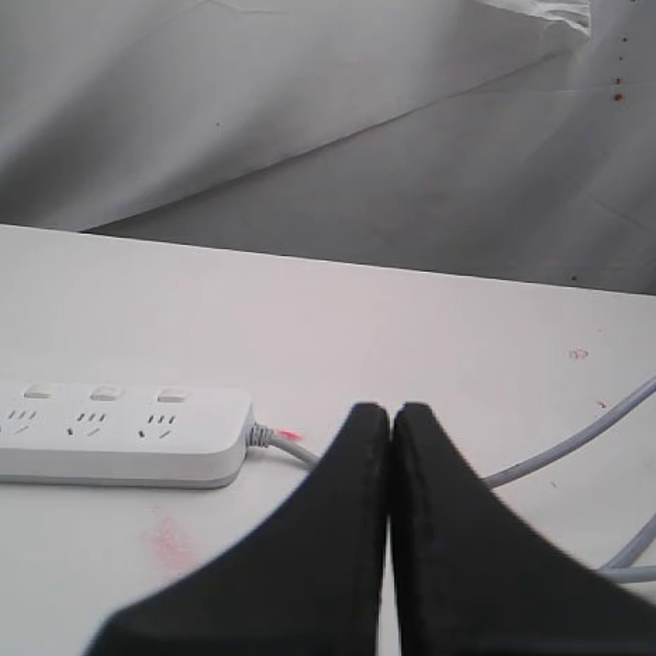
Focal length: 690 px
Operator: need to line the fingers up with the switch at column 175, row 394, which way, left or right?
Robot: Left
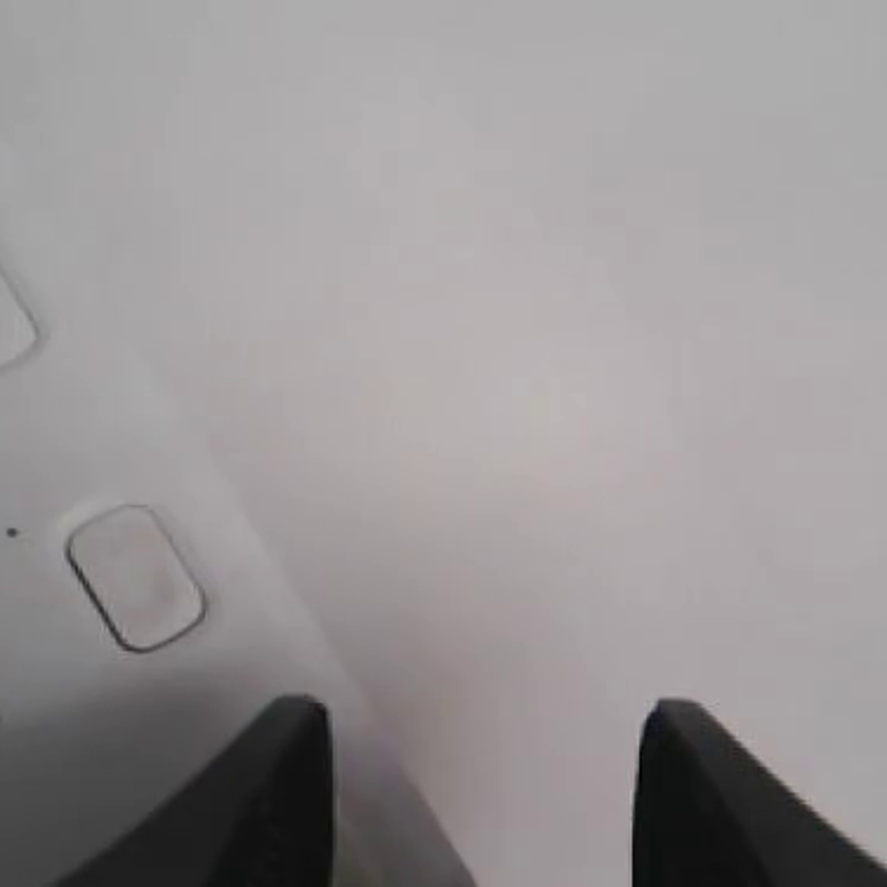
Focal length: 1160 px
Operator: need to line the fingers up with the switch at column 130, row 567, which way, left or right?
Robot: Left
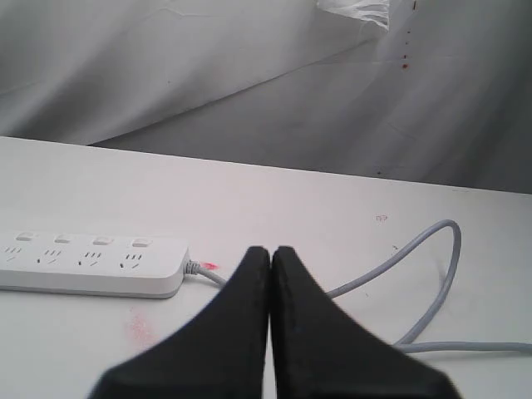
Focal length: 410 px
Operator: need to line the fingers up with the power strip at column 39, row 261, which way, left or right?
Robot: Left
